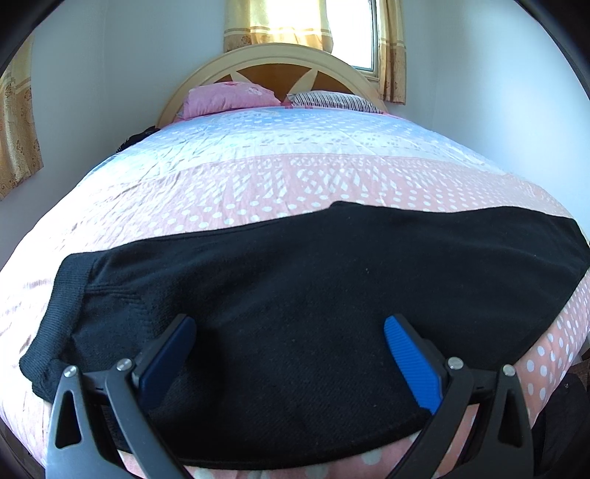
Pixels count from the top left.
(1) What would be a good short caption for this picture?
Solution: Black garment spread on a bed
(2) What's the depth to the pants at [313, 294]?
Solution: The camera is 12.0 cm from the pants at [313, 294].
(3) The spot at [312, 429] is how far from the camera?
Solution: About 6.8 cm from the camera.
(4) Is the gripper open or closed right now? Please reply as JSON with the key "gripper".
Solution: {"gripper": "open"}
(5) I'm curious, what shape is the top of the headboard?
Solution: The top of the headboard is a rounded arch.
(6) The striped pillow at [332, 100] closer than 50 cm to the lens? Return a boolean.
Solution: false
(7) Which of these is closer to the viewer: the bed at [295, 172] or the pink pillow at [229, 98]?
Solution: The bed is closer.
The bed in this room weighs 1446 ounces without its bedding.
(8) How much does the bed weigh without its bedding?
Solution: 1446 ounces
